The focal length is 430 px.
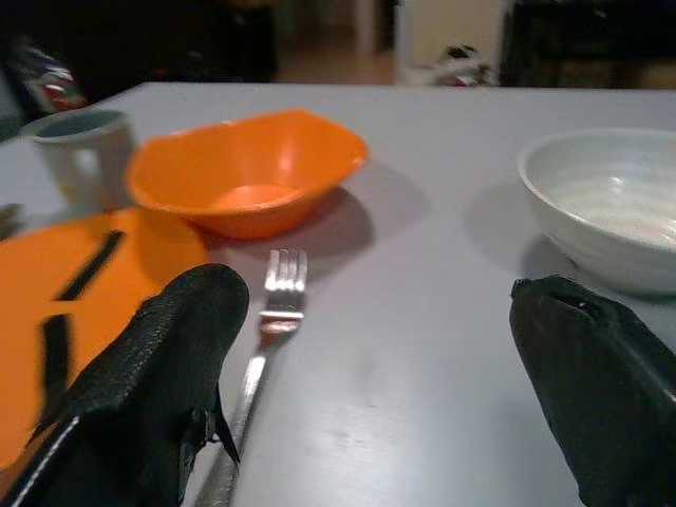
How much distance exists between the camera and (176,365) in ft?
0.223

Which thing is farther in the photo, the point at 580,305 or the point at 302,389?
the point at 302,389

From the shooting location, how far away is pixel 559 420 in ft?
0.269

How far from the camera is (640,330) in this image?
0.231ft

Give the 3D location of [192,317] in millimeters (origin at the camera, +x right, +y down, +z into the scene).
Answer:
(-26, 11, 75)

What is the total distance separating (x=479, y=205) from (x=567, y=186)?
6.9 centimetres

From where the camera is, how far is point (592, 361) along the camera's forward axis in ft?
0.236

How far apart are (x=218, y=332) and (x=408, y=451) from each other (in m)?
0.147

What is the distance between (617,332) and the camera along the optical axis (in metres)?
0.070

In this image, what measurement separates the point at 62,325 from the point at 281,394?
162 millimetres

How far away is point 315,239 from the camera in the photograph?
13.55 inches

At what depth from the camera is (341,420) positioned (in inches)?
8.42

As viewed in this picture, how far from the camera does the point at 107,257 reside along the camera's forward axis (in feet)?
1.105

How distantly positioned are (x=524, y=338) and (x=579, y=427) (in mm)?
23

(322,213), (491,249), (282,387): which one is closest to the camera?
(282,387)

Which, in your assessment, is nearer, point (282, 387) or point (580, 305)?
point (580, 305)

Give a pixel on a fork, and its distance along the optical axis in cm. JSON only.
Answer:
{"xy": [269, 317], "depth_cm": 27.5}

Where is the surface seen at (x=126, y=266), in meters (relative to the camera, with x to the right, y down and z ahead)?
(-0.163, 0.009, 0.325)
